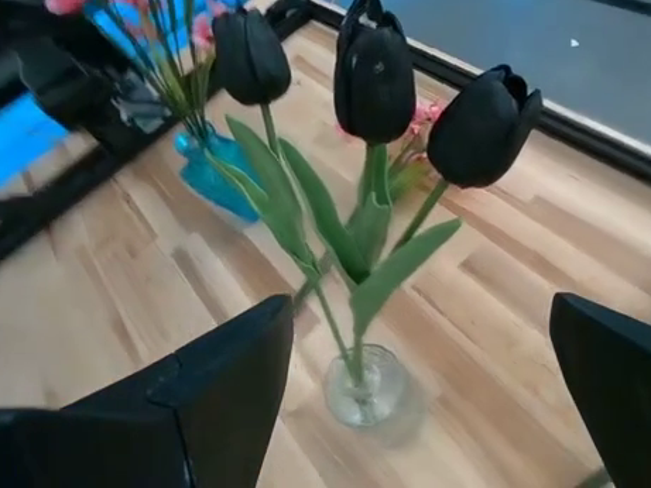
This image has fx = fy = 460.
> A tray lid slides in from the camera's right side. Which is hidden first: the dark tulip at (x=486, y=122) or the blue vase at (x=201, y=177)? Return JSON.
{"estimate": "the dark tulip"}
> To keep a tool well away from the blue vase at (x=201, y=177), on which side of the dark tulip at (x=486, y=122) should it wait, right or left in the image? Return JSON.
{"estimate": "right"}
